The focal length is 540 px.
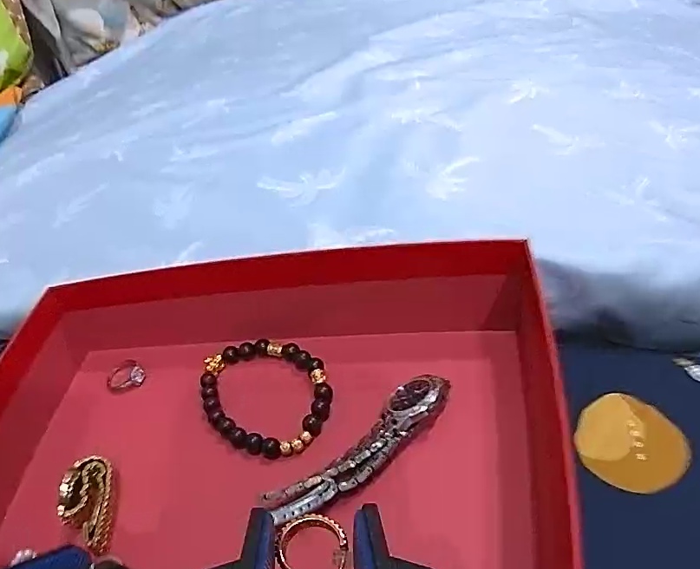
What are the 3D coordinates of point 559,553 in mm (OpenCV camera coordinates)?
(57, 68, 122)

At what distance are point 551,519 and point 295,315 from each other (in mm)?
146

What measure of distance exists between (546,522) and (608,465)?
4.5cm

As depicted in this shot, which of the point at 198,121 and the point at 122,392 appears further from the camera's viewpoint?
the point at 198,121

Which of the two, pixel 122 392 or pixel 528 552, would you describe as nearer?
pixel 528 552

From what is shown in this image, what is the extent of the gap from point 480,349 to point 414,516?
0.08m

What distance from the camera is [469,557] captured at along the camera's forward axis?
0.16 metres

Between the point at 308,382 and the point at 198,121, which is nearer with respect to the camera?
the point at 308,382

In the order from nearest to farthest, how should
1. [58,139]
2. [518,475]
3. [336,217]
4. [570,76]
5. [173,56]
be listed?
1. [518,475]
2. [336,217]
3. [570,76]
4. [58,139]
5. [173,56]

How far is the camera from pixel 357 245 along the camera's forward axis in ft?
0.81

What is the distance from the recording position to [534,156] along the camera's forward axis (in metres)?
0.29

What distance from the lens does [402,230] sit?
0.831 feet

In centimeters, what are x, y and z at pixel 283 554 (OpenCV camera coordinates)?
(-2.3, 9.4, 17.1)

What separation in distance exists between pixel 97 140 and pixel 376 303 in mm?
370

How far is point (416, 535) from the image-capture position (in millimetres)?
169

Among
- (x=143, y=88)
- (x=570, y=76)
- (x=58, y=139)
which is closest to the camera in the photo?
(x=570, y=76)

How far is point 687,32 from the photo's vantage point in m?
0.55

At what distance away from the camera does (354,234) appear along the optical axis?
25.5 centimetres

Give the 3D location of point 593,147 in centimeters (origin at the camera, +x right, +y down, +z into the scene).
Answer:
(14.8, -9.0, 30.0)

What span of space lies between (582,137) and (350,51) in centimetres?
29.3

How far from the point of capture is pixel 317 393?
222 mm

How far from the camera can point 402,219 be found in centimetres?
26.1

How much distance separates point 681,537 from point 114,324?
278 mm
